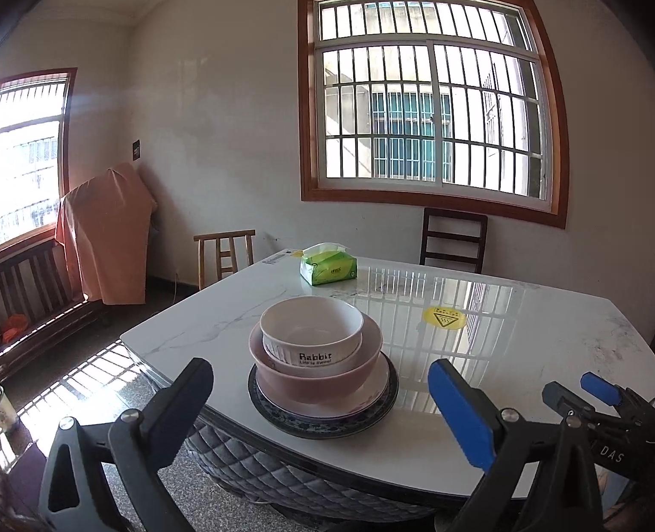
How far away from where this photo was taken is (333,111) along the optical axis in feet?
4.785

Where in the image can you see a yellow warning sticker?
[444, 318]

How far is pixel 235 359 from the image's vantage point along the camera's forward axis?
38.8 centimetres

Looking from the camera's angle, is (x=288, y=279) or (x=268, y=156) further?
(x=268, y=156)

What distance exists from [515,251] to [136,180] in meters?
2.864

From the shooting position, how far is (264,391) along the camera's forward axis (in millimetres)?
267

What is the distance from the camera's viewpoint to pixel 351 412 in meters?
0.247

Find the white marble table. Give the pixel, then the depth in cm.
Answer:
(494,370), 33.5 cm

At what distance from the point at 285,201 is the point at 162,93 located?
1.678 m

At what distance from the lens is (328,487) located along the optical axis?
0.331m

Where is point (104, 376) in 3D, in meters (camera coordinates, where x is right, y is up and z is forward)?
(-1.393, -0.663, 1.078)

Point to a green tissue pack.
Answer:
(328,268)

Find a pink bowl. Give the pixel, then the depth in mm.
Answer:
[319,374], 241 mm

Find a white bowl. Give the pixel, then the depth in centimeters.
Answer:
(311, 332), 31.7 centimeters

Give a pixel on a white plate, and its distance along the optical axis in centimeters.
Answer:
[366, 396], 26.6 centimeters

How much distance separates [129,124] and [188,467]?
2.977m

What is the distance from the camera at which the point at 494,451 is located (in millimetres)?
53

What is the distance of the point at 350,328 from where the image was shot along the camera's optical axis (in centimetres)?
29.7

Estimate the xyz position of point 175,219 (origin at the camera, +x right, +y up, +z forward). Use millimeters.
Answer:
(-1275, 411, 1920)

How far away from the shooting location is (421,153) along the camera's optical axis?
4.443 ft

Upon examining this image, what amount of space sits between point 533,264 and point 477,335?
41.78 inches

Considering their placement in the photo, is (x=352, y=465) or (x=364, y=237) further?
(x=364, y=237)

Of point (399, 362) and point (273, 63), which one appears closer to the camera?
point (399, 362)
